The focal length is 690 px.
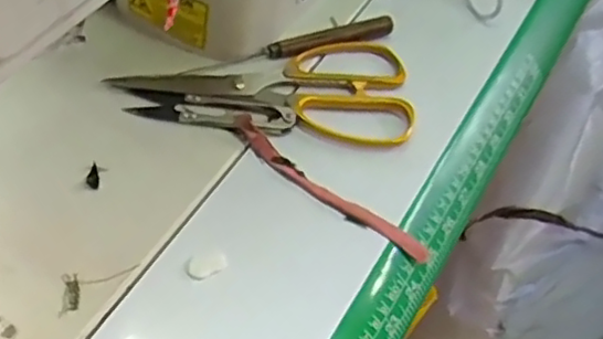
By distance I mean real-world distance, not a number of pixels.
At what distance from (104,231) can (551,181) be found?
1.784ft

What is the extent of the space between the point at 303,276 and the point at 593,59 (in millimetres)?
572

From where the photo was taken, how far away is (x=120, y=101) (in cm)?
41.1

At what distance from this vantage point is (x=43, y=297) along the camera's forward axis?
335mm

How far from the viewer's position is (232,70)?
437 mm

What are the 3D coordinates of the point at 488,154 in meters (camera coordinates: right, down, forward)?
(0.117, -0.009, 0.456)

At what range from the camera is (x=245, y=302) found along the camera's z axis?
1.158 ft

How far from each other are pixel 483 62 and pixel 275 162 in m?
0.17

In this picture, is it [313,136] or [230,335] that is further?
[313,136]

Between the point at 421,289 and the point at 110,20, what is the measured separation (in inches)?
10.23

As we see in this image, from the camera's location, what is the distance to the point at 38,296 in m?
0.33

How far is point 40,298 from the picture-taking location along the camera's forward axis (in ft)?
1.10

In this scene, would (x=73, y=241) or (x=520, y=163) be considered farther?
(x=520, y=163)

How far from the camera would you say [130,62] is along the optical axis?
16.89 inches

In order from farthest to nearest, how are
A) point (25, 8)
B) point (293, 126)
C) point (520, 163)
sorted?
1. point (520, 163)
2. point (293, 126)
3. point (25, 8)

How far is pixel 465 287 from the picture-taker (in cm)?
72.1

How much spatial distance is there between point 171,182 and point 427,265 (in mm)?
154

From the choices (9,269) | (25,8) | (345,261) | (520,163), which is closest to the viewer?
(25,8)

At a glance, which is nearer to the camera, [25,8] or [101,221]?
[25,8]

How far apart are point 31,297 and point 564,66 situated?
2.180 feet

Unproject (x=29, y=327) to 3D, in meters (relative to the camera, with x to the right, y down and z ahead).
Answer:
(-0.134, 0.078, 0.325)

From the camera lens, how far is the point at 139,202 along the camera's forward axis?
379 millimetres

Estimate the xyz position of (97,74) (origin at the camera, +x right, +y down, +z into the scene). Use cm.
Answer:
(-12.6, -5.9, 41.8)
